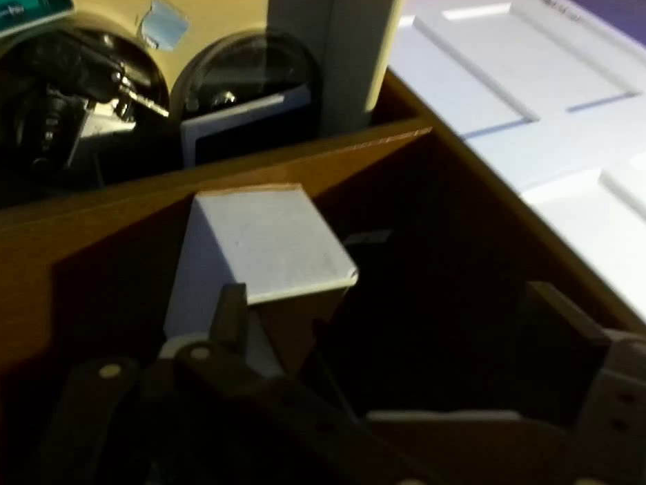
proximity winner point (x=459, y=203) vs point (x=455, y=79): Point (x=459, y=203).
point (x=595, y=198) camera depth: 1212 mm.
camera-to-point (x=521, y=229) distance: 358 mm.
measured depth of point (x=367, y=126): 430 mm.
sensor-to-point (x=216, y=134) distance: 402 mm.
viewer distance to point (x=328, y=70): 435 mm.
